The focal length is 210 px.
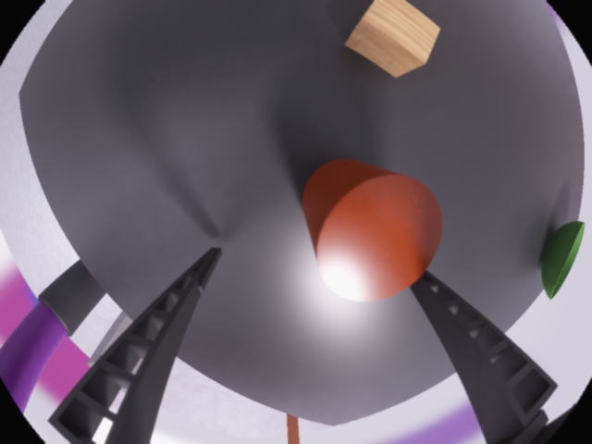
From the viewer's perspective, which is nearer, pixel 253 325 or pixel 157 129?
pixel 157 129

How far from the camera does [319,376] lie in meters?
0.193

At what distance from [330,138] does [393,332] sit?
186 millimetres

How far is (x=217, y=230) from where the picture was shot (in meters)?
0.121

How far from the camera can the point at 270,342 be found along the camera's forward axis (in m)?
0.162

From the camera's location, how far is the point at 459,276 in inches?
5.96

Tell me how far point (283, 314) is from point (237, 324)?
40 millimetres

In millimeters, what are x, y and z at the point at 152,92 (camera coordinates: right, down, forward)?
(-86, -77, 86)

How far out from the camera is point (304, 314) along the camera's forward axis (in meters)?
0.150

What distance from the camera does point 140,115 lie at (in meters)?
0.090

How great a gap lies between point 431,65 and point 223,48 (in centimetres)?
12.8

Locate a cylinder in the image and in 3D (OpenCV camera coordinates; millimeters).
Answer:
(370, 228), at (24, 2, 63)

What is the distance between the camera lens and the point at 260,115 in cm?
9.8

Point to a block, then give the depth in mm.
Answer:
[394, 36], 59 mm

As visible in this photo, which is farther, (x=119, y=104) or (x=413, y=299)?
(x=413, y=299)

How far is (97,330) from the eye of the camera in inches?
53.17

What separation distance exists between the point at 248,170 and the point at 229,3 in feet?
0.359

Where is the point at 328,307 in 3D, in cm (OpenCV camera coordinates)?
(2.5, 6.6, 14.9)

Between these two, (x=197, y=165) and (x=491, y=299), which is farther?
(x=491, y=299)
